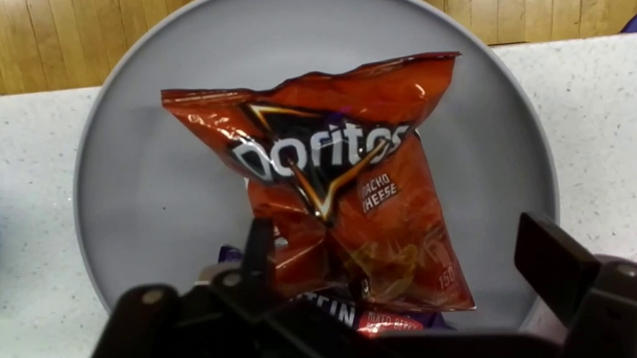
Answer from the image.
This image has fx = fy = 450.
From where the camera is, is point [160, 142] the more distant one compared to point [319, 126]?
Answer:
Yes
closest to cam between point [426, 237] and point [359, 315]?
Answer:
point [426, 237]
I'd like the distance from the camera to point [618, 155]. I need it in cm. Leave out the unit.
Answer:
24.0
